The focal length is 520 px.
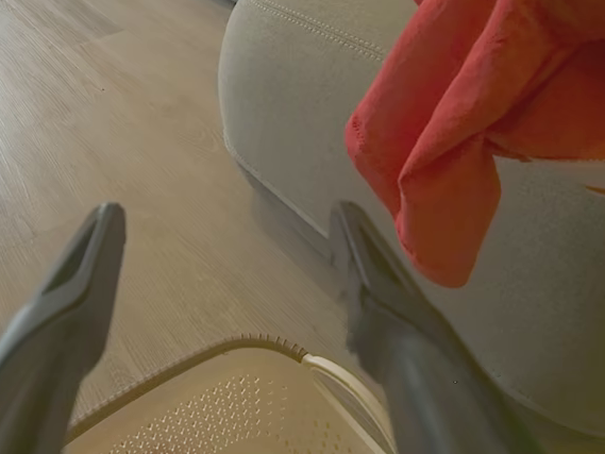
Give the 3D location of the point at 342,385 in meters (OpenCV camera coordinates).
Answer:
(0.029, 0.119, 0.422)

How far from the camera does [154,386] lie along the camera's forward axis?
0.43 metres

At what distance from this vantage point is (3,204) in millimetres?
779

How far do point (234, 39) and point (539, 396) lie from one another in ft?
1.52

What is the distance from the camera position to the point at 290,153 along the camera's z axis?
22.88 inches

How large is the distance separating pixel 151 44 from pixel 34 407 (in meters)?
1.25

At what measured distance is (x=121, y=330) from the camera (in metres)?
0.63

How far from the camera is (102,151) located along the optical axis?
0.88 m

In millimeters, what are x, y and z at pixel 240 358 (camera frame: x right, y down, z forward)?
(-54, 112, 464)

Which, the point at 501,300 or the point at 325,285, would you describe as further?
the point at 325,285

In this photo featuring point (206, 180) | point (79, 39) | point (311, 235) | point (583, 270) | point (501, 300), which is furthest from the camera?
point (79, 39)

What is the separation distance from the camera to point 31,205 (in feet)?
2.56

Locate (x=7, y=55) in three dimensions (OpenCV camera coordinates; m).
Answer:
(-0.704, -0.405, 1.138)

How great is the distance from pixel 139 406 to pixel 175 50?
0.93 m

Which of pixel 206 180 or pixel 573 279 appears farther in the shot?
pixel 206 180

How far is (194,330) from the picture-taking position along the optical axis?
642 mm

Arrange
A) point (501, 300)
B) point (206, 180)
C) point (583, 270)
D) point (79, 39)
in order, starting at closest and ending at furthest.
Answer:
point (583, 270), point (501, 300), point (206, 180), point (79, 39)

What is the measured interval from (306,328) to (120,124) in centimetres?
54.5

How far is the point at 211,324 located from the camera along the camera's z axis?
2.123 ft

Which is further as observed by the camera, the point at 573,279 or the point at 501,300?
the point at 501,300

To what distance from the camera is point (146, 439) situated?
45.6 centimetres

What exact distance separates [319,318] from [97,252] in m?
0.59
